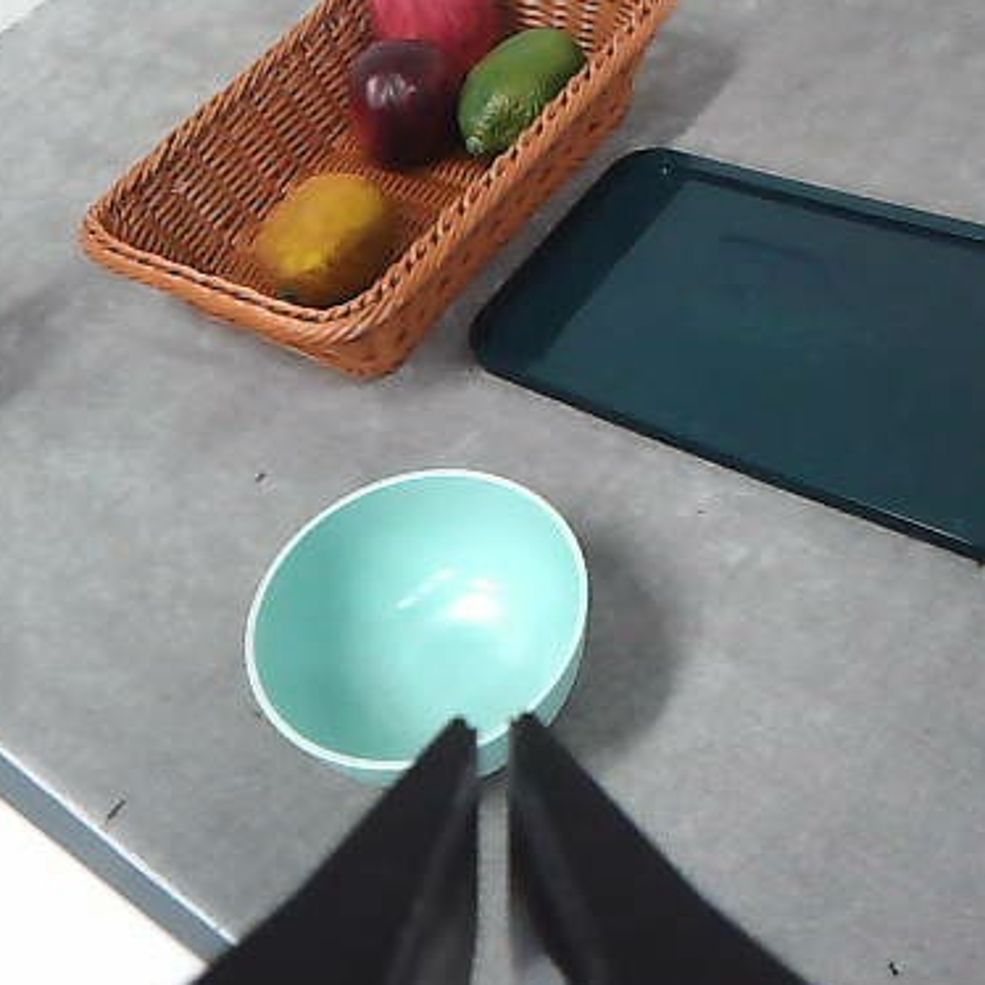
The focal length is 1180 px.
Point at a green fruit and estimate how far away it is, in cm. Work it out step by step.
Position in the image: (520, 85)
Edges: (463, 140), (563, 29)
Size in the image = sqrt((563 - 463)^2 + (140 - 29)^2) = 149 px
Real size ≈ 7.8 cm
Depth = focal length * real size / size in the image = 1180 * 7.8 / 149 = 61.8 cm
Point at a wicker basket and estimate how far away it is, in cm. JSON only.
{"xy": [190, 212], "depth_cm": 61.5}
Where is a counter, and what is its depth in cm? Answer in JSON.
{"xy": [891, 712], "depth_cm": 40.0}
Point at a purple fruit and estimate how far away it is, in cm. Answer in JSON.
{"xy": [401, 101], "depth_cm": 59.7}
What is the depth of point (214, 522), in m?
0.520
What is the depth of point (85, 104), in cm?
77.0
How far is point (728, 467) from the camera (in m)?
0.478
